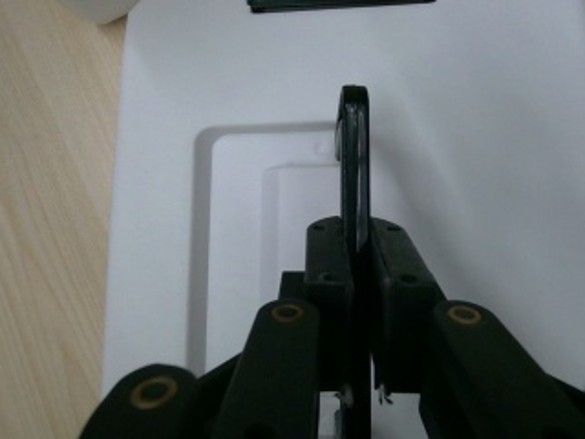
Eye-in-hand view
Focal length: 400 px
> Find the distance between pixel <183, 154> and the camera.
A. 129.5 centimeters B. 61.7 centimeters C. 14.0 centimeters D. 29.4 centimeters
C
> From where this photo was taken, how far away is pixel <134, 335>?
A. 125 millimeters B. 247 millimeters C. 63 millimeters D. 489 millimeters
A
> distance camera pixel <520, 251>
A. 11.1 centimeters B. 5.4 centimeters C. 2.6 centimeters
A
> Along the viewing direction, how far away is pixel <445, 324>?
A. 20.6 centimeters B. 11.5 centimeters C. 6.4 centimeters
C
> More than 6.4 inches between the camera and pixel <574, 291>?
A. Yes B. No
B
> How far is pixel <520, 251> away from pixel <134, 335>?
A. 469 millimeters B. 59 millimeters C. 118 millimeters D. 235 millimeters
C
